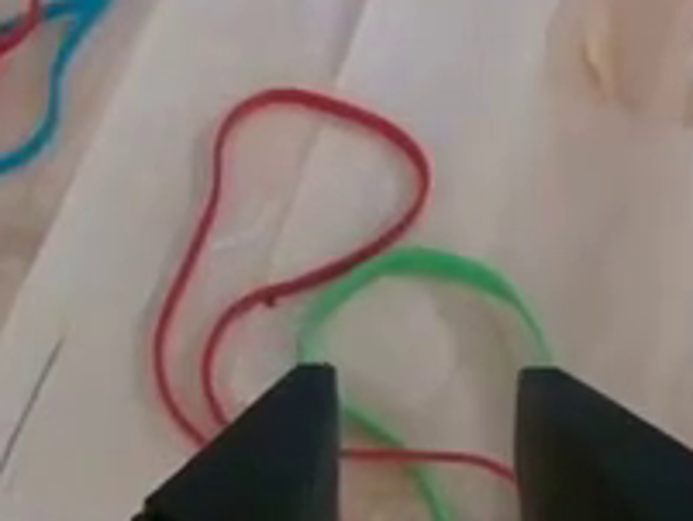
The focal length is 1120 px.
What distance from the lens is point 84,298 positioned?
228 mm

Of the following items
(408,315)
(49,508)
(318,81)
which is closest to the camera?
(49,508)

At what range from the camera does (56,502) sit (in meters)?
0.211

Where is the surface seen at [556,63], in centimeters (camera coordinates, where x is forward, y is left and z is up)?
(26.2, -4.9, 4.6)

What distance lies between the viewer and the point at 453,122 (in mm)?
253

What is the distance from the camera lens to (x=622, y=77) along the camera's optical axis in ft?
0.860

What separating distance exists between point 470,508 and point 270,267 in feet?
0.208

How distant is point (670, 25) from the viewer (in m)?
0.270

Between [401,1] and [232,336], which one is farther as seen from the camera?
[401,1]

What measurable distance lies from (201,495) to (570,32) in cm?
21.2

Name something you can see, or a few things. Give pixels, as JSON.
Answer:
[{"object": "entangled red band", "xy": [287, 208]}]

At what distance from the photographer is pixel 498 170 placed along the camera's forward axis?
249 mm

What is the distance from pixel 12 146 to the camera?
0.241 meters

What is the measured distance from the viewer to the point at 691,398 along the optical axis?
0.231m

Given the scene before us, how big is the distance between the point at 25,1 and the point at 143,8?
27mm

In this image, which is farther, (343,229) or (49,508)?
(343,229)

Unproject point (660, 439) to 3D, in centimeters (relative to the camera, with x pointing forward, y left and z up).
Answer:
(9.0, -2.5, -1.4)

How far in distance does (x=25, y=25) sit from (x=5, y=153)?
0.032 meters
